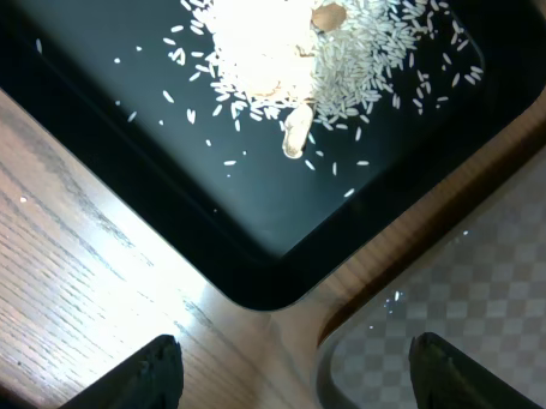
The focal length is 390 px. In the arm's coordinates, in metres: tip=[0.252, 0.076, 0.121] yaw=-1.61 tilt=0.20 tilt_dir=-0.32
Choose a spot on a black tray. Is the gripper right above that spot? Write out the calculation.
Black tray: pixel (264, 227)
Spot straight below the gripper: (279, 216)
Gap right in the picture ≈ -0.009 m
Gap up in the picture ≈ -0.006 m
Picture right, in the arm's axes = (cos(yaw), sin(yaw)) = (cos(-1.61), sin(-1.61)) = (-0.039, -0.999)
Picture up, in the arm's axes = (-sin(yaw), cos(yaw)) = (0.999, -0.039)
Move = gap right * picture right + gap up * picture up = -0.009 * (-0.039, -0.999) + (-0.006) * (0.999, -0.039) = (-0.006, 0.009) m
Goal = tip + move = (0.252, 0.076) + (-0.006, 0.009) = (0.246, 0.085) m
Length of the move = sqrt((-0.006)^2 + 0.009^2) = 0.011 m
Lined up (within 0.02 m)? 0.011 < 0.02, so yes
